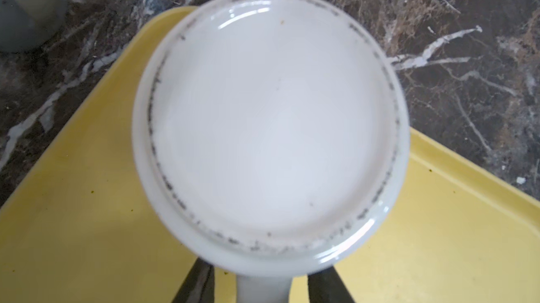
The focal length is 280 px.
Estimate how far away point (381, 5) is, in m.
0.188
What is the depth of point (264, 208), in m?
0.071
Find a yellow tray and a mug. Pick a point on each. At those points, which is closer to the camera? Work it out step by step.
Yellow tray: pixel (474, 279), depth ≈ 14.4 cm
Mug: pixel (272, 126), depth ≈ 7.6 cm
Depths: 7.6 < 14.4
Closer: mug
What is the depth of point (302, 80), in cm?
8.0
